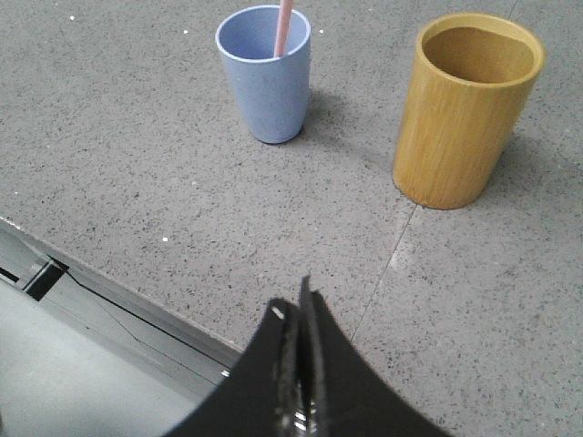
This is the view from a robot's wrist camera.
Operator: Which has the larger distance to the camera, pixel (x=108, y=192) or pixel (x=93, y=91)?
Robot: That's pixel (x=93, y=91).
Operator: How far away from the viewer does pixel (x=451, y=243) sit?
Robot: Somewhere near 363mm.
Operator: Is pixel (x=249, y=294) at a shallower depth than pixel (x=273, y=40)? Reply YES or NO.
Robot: YES
